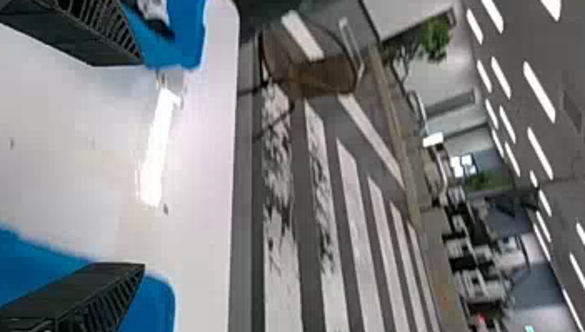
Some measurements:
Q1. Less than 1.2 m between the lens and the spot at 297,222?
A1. No.

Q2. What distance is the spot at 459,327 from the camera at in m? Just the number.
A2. 5.94

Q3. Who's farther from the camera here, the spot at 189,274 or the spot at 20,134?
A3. spot at 189,274

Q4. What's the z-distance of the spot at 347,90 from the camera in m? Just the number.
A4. 2.01

